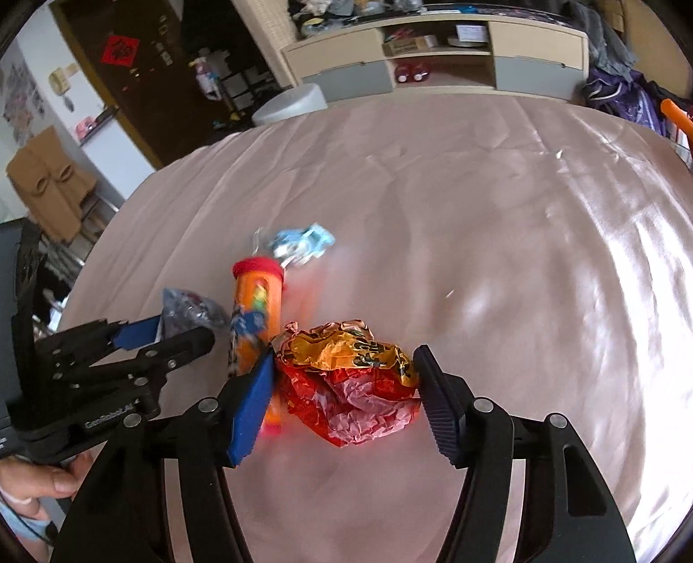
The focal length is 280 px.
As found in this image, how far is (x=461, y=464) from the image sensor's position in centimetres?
5.9

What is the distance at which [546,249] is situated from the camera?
132mm

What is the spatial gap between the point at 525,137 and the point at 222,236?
0.302 meters

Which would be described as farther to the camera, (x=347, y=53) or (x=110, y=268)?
(x=347, y=53)

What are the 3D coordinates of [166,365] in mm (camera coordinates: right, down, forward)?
(-96, 45, 120)

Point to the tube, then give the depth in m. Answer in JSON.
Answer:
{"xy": [254, 321], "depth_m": 0.132}

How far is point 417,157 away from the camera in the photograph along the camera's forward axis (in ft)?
0.699

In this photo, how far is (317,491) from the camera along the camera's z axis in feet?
0.335

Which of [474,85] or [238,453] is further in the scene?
[474,85]

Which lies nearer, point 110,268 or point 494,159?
point 494,159

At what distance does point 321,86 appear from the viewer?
1.158m

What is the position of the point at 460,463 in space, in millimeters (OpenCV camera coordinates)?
(32, 50, 59)

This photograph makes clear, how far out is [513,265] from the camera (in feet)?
0.443

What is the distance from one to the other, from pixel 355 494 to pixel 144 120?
90.30 inches

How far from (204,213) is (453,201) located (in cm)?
25.4

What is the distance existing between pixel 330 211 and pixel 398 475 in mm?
179

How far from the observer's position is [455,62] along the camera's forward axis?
979 millimetres

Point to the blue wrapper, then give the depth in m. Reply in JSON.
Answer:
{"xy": [298, 245], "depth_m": 0.165}

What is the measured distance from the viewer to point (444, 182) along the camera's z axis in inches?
7.37
